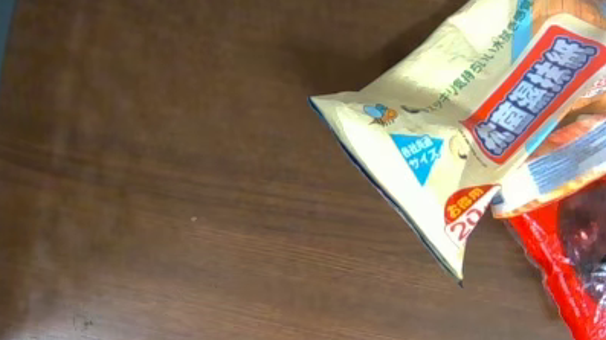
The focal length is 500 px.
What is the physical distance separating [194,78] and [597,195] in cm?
26.8

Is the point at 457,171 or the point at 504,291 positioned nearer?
the point at 457,171

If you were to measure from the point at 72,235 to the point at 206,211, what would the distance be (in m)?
0.10

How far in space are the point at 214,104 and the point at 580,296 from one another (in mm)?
264

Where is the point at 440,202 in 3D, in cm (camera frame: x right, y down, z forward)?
(7.4, 1.7, 26.1)

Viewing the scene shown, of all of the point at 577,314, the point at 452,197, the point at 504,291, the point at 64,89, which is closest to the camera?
the point at 452,197

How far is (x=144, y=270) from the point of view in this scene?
0.34 m

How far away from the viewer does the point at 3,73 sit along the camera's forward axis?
1.153 ft

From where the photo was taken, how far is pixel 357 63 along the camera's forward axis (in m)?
0.33

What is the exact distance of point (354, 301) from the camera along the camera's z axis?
0.33 metres

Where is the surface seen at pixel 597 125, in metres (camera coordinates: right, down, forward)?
(0.166, -0.025, 0.272)

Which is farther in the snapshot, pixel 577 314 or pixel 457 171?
pixel 577 314

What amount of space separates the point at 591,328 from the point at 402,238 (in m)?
0.13

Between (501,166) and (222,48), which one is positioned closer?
(501,166)

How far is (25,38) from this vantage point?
35.1 cm

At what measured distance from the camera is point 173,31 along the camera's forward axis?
1.129ft

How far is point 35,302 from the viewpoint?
34.6 centimetres

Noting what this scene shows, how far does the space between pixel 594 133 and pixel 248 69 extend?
21.6cm

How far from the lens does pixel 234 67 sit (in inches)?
13.39

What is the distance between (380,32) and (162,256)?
0.689 feet

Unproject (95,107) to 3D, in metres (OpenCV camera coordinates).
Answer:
(-0.139, -0.041, 0.347)

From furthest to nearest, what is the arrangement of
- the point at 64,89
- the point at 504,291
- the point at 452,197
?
the point at 64,89 > the point at 504,291 > the point at 452,197

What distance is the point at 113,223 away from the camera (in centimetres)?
34.3
